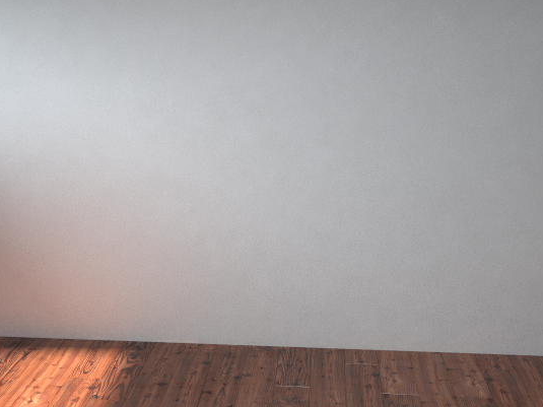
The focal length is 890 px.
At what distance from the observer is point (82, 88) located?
12.1 ft

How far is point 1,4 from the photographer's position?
11.9ft

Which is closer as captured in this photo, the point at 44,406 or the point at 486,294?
the point at 44,406

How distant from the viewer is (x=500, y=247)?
3711mm

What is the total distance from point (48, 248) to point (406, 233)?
5.01ft

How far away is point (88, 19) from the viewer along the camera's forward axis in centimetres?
362

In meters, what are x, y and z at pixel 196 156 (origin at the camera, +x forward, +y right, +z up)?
(3.71, -0.32, 0.20)

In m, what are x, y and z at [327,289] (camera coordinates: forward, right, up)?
(3.80, 0.23, -0.36)

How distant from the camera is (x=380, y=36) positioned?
3.56 meters

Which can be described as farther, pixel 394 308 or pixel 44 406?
pixel 394 308

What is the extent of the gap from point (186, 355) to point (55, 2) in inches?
61.9

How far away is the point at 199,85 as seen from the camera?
3646 millimetres

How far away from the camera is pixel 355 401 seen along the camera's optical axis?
11.0ft

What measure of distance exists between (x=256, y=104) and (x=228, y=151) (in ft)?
0.76

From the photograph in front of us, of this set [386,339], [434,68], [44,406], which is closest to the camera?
[44,406]

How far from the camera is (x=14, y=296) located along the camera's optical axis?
12.8ft

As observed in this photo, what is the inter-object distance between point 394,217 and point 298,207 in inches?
15.5

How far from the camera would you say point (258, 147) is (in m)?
3.69

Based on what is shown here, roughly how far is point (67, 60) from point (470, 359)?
2.07m

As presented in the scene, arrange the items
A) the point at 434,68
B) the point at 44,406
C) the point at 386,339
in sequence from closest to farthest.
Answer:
the point at 44,406
the point at 434,68
the point at 386,339

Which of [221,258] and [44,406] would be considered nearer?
[44,406]

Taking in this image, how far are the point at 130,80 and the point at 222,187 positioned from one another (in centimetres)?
59

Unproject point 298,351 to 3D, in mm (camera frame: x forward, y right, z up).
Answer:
(3811, 111, -612)
